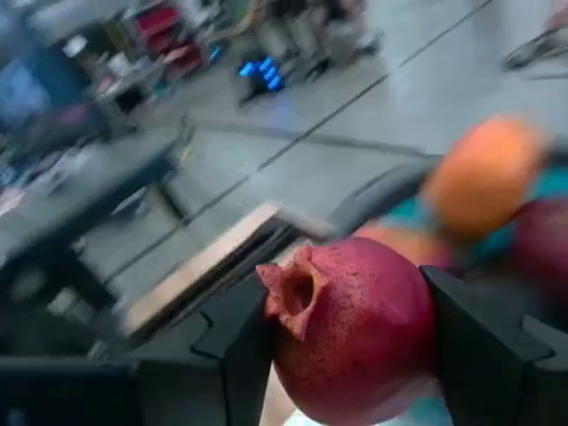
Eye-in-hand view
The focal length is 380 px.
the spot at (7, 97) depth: 0.8 m
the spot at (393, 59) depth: 4.0 m
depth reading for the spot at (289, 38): 4.9 m
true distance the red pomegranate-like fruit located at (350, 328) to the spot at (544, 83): 3.0 m
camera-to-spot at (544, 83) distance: 2.4 m
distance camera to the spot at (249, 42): 5.2 m
